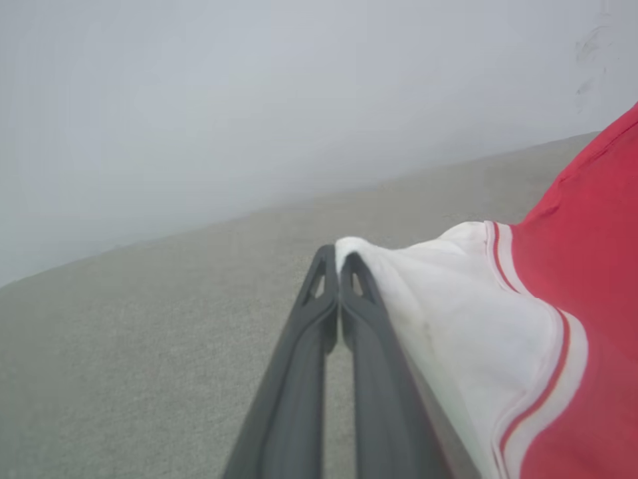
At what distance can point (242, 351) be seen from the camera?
0.273 metres

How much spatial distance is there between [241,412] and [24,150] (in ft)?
1.748

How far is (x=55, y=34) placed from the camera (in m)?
0.430

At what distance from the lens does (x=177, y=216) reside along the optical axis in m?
0.612

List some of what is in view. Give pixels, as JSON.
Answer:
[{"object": "sleeve", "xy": [462, 293]}]

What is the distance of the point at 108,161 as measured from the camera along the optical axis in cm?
53.6

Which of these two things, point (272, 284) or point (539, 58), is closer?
point (272, 284)

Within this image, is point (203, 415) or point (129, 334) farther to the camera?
point (129, 334)

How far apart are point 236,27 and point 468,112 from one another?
44.1 cm

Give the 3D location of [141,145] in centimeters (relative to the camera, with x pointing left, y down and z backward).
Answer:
(27.7, -14.9, -53.2)

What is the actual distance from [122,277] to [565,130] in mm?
897

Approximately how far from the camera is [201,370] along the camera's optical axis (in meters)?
0.266

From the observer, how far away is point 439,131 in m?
0.617

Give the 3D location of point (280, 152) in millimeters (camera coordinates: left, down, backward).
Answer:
(67, -155, -579)

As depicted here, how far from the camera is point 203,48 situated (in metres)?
0.469

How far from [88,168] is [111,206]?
0.072 metres

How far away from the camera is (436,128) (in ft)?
2.009

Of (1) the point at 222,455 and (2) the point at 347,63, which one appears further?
(2) the point at 347,63
